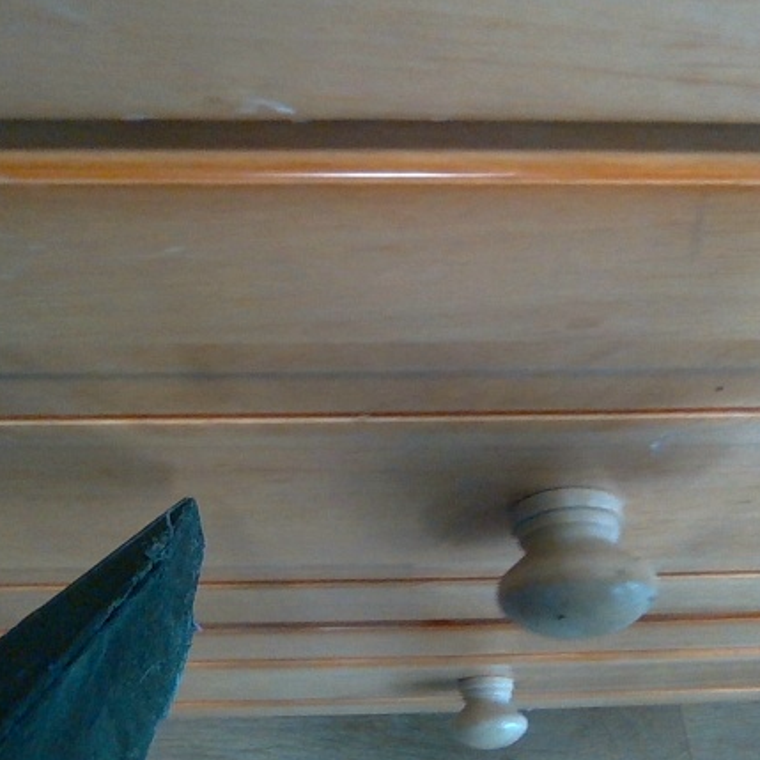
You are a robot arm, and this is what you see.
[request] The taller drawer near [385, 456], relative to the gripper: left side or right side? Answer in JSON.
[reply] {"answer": "left"}
